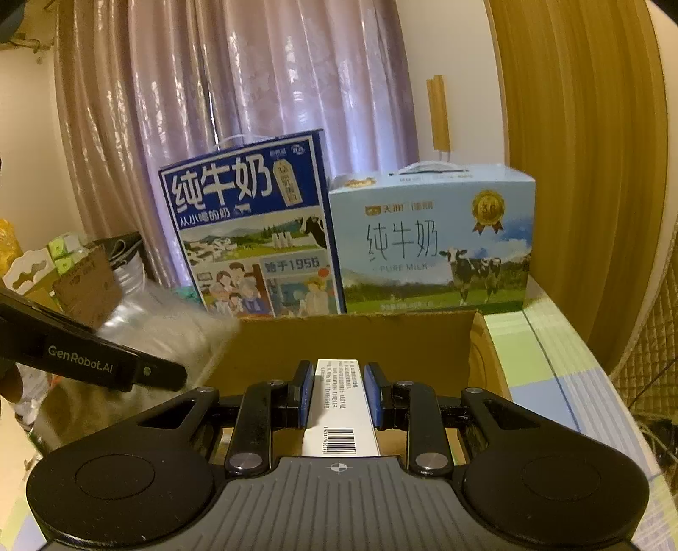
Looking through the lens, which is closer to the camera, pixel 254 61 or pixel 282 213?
pixel 282 213

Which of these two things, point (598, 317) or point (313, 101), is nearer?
point (598, 317)

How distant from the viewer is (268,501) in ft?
0.150

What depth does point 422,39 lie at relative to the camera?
0.716m

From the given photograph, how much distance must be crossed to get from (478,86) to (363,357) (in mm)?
560

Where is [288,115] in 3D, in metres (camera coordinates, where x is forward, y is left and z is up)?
(1.180, 0.201, 0.745)

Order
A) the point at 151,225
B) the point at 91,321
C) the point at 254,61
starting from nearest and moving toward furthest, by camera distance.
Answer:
the point at 91,321, the point at 254,61, the point at 151,225

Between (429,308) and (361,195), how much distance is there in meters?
0.186

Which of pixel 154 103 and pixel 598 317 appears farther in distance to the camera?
pixel 154 103

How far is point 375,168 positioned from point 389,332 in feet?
3.644

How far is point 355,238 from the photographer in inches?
15.72

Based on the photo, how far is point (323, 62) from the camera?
1.038 metres

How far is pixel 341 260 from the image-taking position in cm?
41.7

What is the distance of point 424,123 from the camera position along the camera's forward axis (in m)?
0.940

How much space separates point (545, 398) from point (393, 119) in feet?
3.795

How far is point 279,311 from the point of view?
468mm

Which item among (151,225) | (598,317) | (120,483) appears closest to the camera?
(120,483)

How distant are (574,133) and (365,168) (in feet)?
3.007

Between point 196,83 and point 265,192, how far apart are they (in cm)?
115.1

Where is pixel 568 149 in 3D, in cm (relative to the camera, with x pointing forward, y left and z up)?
(42.2, -42.3, 26.2)

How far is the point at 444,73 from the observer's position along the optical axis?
2.105 ft

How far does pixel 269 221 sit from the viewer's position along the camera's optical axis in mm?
397

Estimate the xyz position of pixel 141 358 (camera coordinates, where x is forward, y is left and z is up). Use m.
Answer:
(0.144, 0.104, -0.035)
